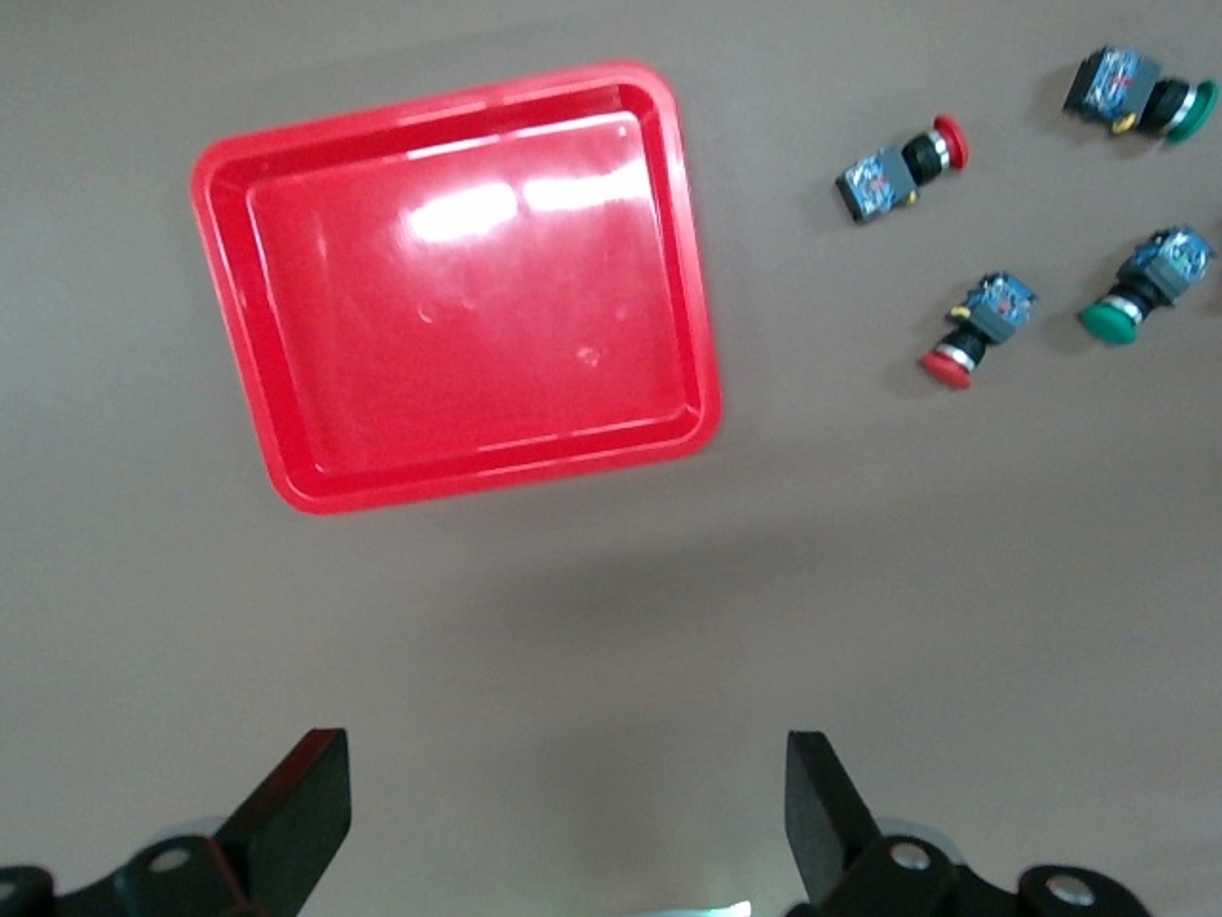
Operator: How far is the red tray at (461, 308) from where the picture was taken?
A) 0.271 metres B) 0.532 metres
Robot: B
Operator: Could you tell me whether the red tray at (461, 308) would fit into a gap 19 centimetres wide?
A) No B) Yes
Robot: A
